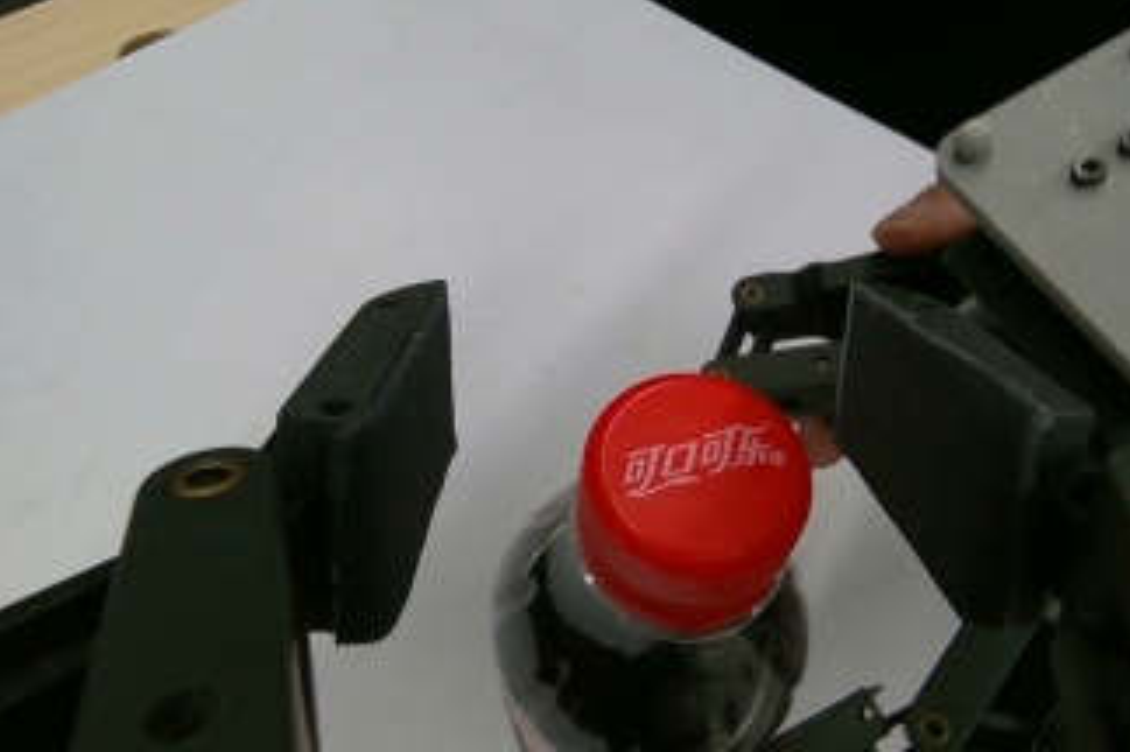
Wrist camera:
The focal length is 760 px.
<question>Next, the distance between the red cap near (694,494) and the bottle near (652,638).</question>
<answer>Around 3.1 cm, point to point.</answer>
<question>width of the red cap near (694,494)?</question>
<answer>About 3.3 cm.</answer>
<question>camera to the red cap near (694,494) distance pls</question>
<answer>Roughly 11.3 cm.</answer>
